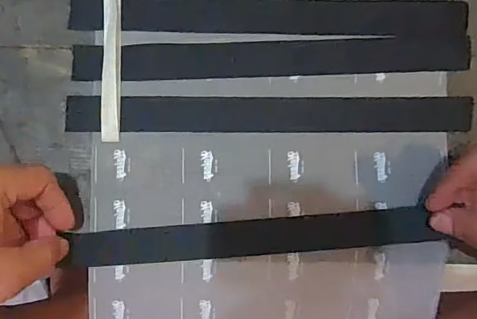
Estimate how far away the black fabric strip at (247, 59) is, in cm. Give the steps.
Edge pixels: (71, 64), (471, 54)
Physical span ~ 28.7 cm
Span in pixels = sqrt((471 - 71)**2 + (64 - 54)**2) = 400 px
Focal length ~ 450 px
Distance = focal length * physical span / span in pixels = 450 * 28.7 / 400 = 32.3 cm
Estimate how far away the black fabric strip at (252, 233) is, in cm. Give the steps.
Edge pixels: (68, 253), (429, 223)
Physical span ~ 25.8 cm
Span in pixels = sqrt((429 - 68)**2 + (253 - 223)**2) = 362 px
Distance = focal length * physical span / span in pixels = 450 * 25.8 / 362 = 32.1 cm
